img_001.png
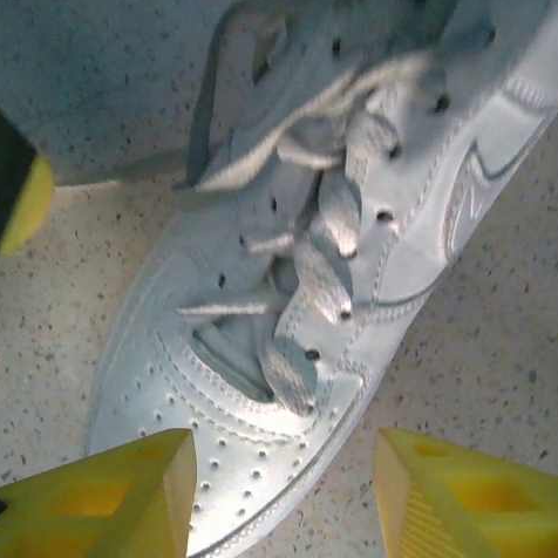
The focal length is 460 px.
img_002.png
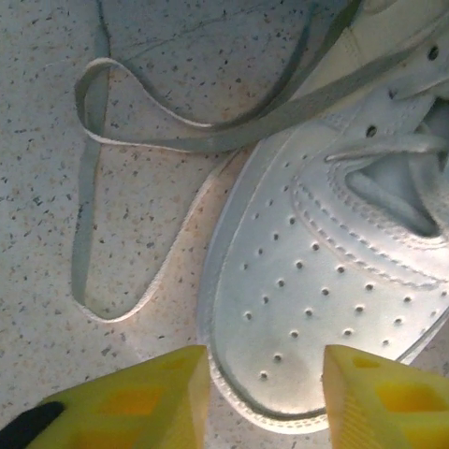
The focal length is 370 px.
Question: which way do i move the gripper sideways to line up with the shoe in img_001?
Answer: right

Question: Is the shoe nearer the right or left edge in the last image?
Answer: right

